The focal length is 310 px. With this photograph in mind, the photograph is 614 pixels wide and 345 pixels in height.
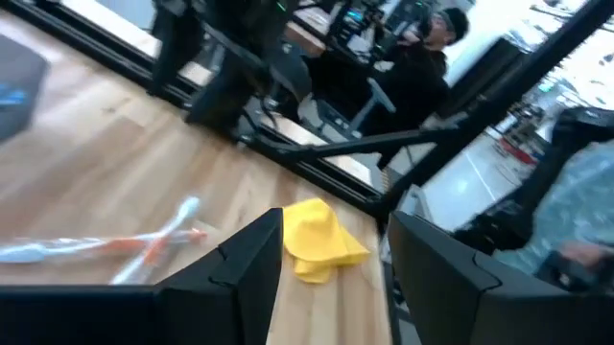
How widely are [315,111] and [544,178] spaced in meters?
1.76

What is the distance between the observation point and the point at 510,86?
468mm

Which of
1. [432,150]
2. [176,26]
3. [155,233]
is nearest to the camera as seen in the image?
[176,26]

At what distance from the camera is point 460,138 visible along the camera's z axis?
523 mm

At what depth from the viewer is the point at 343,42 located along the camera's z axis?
1709 mm

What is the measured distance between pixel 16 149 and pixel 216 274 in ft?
1.33

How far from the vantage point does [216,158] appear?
19.82 inches

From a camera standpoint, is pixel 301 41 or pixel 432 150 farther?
pixel 301 41

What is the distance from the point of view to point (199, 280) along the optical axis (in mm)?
61

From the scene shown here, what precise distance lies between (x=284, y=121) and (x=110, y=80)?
0.35 meters

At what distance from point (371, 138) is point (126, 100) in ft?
1.33

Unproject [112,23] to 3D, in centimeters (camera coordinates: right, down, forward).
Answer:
(-38.1, -29.5, 59.7)

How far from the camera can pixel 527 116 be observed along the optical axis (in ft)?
15.29

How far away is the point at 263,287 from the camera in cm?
7.9

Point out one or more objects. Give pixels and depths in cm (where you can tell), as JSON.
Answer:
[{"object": "person", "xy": [421, 48]}, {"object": "yellow cloth", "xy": [317, 239], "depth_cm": 46.3}]

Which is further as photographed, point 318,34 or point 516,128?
point 516,128

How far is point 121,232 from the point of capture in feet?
1.10

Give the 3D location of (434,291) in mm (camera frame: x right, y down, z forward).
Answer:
(30, 28, 75)
